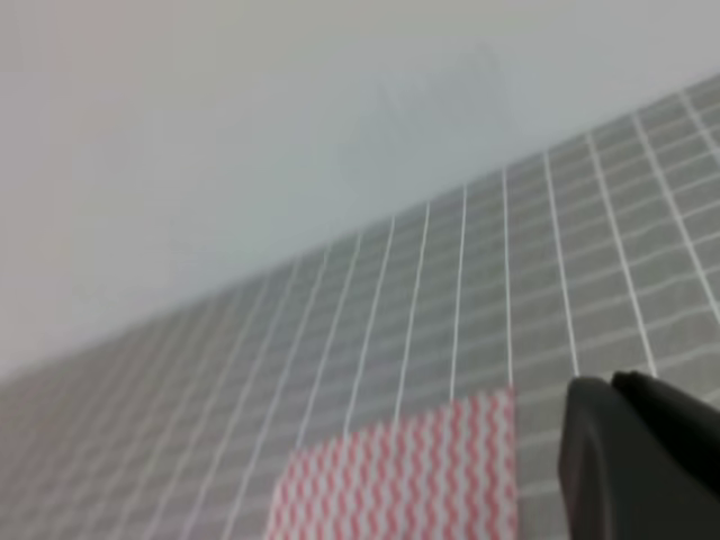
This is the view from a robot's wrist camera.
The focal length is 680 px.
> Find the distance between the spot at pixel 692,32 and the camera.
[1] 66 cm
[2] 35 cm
[1] 66 cm
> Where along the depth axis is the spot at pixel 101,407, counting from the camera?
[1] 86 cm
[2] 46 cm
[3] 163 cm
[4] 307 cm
[1] 86 cm
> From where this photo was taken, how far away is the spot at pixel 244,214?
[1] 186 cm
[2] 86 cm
[2] 86 cm
